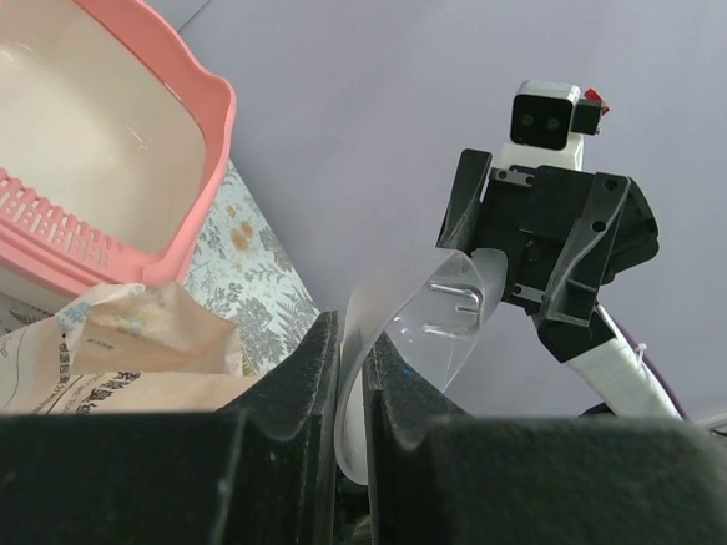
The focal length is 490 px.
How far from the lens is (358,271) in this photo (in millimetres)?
900

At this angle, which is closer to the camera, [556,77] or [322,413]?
[322,413]

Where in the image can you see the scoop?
[429, 316]

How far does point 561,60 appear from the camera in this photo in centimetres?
72.2

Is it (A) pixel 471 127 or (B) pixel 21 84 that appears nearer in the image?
(B) pixel 21 84

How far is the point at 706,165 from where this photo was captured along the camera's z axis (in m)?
0.706

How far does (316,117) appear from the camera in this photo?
2.770ft

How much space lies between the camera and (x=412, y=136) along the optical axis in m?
0.812

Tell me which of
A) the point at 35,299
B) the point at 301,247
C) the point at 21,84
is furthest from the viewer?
the point at 301,247

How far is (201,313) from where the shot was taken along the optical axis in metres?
0.310

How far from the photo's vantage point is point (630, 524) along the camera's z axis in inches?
1.15

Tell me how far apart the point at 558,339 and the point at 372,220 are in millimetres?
479

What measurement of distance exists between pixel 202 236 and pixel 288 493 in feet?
2.205

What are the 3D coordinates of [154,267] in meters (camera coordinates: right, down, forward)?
(-0.187, -0.005, 0.432)

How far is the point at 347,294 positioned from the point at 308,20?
0.478 meters

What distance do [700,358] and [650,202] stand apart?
270 mm

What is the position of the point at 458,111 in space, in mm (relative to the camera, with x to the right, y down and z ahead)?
(152, -258, 783)

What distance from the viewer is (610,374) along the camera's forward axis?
1.599 ft
